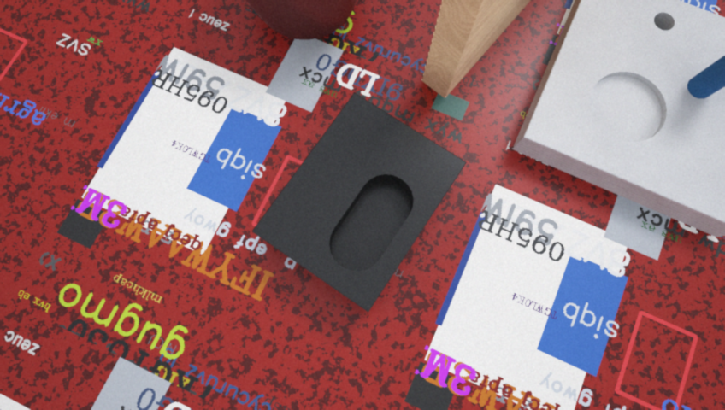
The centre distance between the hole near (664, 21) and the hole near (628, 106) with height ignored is 7.0 cm.
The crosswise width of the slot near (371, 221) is 3.2 cm.
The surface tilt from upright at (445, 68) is 0 degrees.
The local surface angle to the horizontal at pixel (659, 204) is 90 degrees.
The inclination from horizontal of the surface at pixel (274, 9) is 83 degrees.
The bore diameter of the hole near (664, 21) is 1.4 cm.
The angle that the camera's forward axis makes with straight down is 13 degrees.
